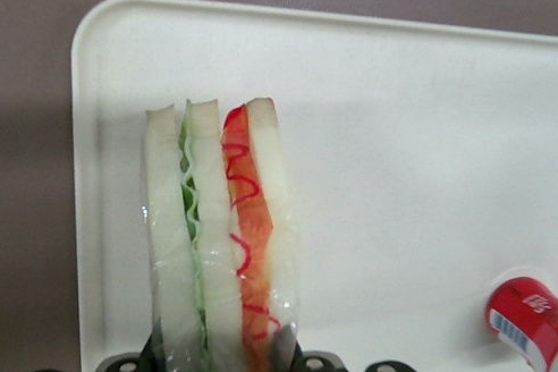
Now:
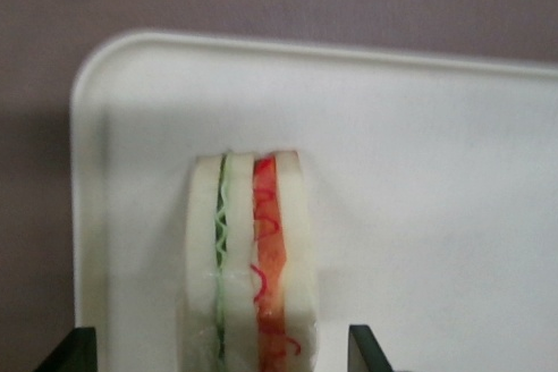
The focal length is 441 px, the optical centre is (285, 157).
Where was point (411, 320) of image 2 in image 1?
[355, 240]
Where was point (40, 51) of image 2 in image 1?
[43, 10]
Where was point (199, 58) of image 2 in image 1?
[175, 17]
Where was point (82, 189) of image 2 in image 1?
[79, 125]
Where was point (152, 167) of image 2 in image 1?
[137, 107]
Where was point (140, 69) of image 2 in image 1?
[126, 25]
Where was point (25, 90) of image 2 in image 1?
[31, 42]
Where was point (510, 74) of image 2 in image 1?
[435, 33]
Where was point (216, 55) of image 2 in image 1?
[189, 14]
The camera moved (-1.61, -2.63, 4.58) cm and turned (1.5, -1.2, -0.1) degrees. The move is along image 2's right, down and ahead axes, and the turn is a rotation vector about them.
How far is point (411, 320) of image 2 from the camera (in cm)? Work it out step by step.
Same point in image 1: (355, 240)
Lens distortion: small
With the camera's turn undone = (355, 240) rotated by (-1.5, 1.2, 0.1) degrees = (365, 252)
Disparity in y = 252 - 320 = -68 px
Pixels from centre = 252 - 157 = 95 px
Depth = (focal length · move down - pixels from centre · move ahead) / disparity = (441 · (-2.63) - 95 · 4.58) / (-68) = (-1159.83 - 435.1) / (-68) = -1594.93 / (-68) = 23.5 cm
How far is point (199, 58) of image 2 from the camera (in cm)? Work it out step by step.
Same point in image 1: (175, 17)
Lens distortion: small
With the camera's turn undone = (175, 17) rotated by (-1.5, 1.2, 0.1) degrees = (186, 30)
Disparity in y = 30 - 58 = -28 px
Pixels from centre = 30 - 157 = -127 px
Depth = (focal length · move down - pixels from centre · move ahead) / disparity = (441 · (-2.63) - (-127) · 4.58) / (-28) = (-1159.83 - (-581.66)) / (-28) = -578.17 / (-28) = 20.6 cm
